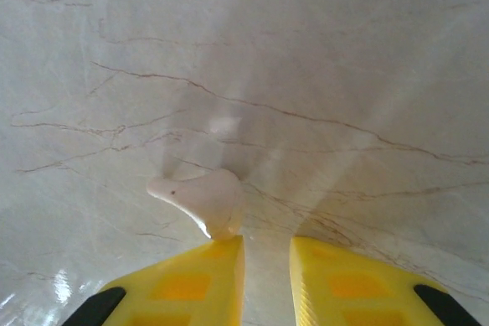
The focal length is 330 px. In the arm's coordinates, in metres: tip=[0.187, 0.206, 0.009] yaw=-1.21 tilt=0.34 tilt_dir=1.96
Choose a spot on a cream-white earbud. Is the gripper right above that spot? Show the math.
Cream-white earbud: at (203, 200)
Going straight down, the gripper lands at: (268, 247)
Error right in the picture ≈ -0.015 m
Error up in the picture ≈ 0.019 m
Picture right, in the arm's axes = (cos(yaw), sin(yaw)) = (cos(-1.21), sin(-1.21)) = (0.353, -0.936)
Picture up, in the arm's axes = (-sin(yaw), cos(yaw)) = (0.936, 0.353)
Move = error right * picture right + error up * picture up = -0.015 * (0.353, -0.936) + 0.019 * (0.936, 0.353) = (0.012, 0.021) m
Goal = tip + move = (0.187, 0.206) + (0.012, 0.021) = (0.199, 0.227) m
Distance to move = sqrt(0.012^2 + 0.021^2) = 0.024 m
Lined up (within 0.02 m)? 0.024 >= 0.02, so no
